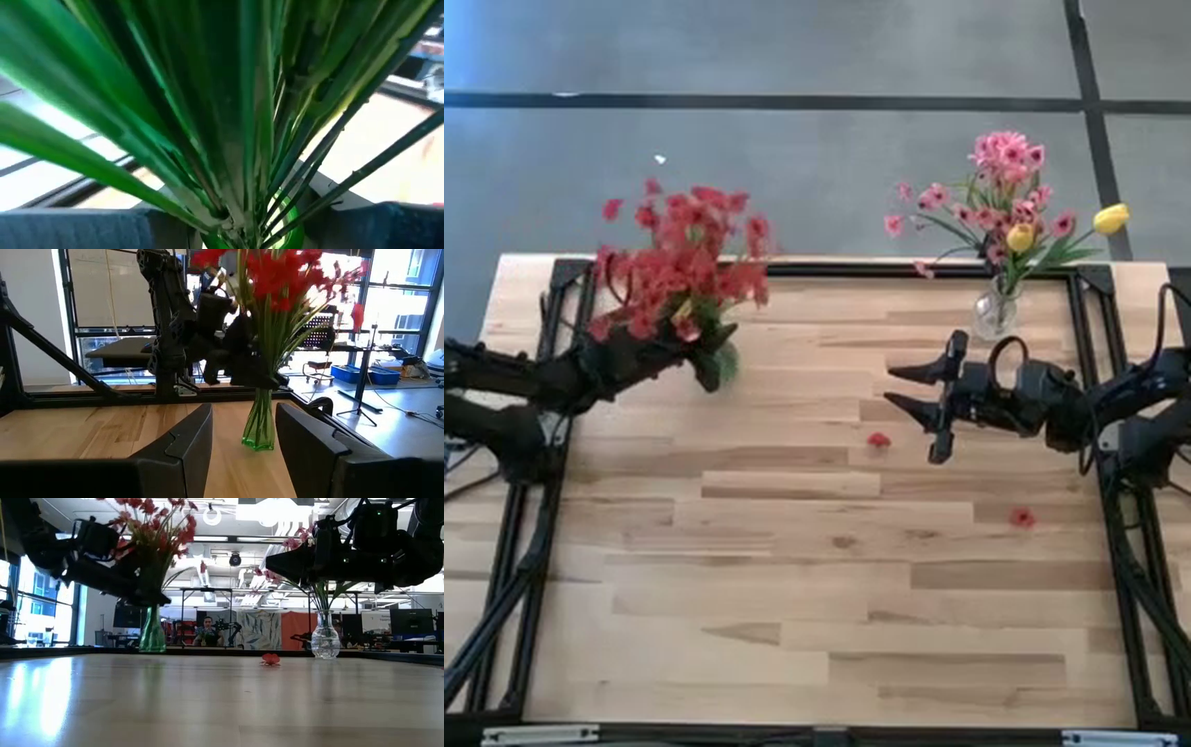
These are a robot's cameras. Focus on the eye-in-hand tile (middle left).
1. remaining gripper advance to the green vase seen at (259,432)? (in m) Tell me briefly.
0.243 meters ahead.
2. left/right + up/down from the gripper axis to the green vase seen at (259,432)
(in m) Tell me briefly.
0.049 meters right and 0.183 meters down.
